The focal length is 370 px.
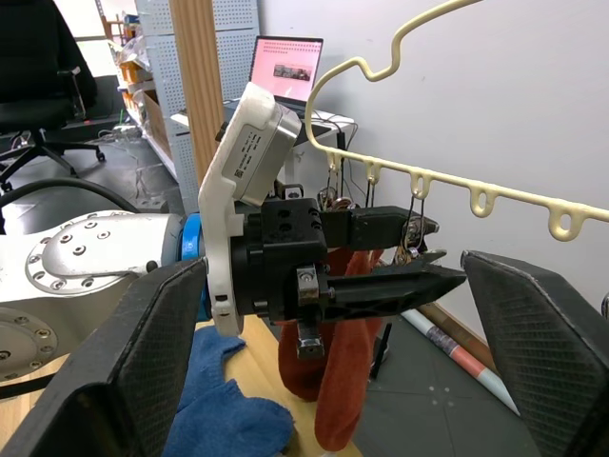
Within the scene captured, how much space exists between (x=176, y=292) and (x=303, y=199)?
0.115 metres

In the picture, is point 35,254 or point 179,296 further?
point 35,254

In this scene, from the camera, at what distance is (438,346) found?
1246 mm

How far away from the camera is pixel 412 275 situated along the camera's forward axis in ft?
0.588

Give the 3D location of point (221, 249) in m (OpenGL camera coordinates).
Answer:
(-0.036, -0.010, -0.161)

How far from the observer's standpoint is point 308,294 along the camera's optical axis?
0.159 meters

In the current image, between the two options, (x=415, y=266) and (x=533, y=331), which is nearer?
(x=533, y=331)

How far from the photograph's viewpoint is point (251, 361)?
39.2 centimetres

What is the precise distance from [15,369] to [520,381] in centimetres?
21.1

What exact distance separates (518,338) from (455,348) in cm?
124.9

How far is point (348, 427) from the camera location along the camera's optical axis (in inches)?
11.70

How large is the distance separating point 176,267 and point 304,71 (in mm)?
1309

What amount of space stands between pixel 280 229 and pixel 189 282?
0.271ft

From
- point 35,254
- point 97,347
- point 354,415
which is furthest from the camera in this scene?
point 354,415

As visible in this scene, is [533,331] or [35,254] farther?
[35,254]

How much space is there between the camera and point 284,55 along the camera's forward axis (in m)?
1.343

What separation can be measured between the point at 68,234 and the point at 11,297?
3.5 cm

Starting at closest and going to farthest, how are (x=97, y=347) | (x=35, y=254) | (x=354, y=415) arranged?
(x=97, y=347), (x=35, y=254), (x=354, y=415)

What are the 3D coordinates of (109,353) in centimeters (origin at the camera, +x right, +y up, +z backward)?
(-3.2, -2.1, -6.1)

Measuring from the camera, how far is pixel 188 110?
1.519 ft

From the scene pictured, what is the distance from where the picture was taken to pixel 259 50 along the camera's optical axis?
1.430 metres

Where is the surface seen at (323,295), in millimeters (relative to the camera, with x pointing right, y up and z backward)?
(8, -30, -163)

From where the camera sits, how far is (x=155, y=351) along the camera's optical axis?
7.0 centimetres
